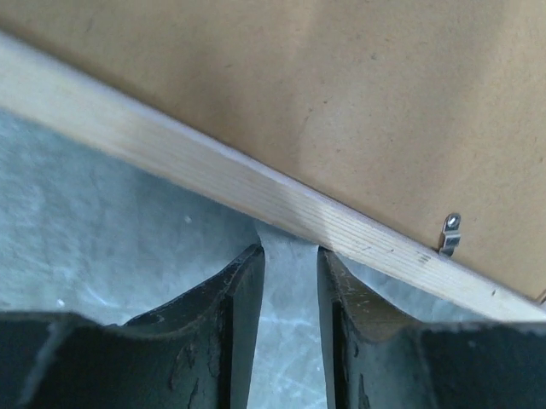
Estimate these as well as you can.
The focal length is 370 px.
Q1. checking depth order, the spot at pixel x=81, y=187 or the spot at pixel x=515, y=146 nearer the camera?
A1. spot at pixel x=81, y=187

Q2. depth from camera for the spot at pixel x=182, y=287
Measure in inches.
A2. 6.1

Q3. Is it more than 3 inches from the camera to the spot at pixel x=450, y=229? Answer yes or no.
A3. yes

Q4. How far off is the spot at pixel x=450, y=229 from the spot at pixel x=182, y=287, in inches?
A4. 4.8

Q5. Who is nearer to the camera, the spot at pixel x=219, y=63 or the spot at pixel x=515, y=196?
A5. spot at pixel x=219, y=63

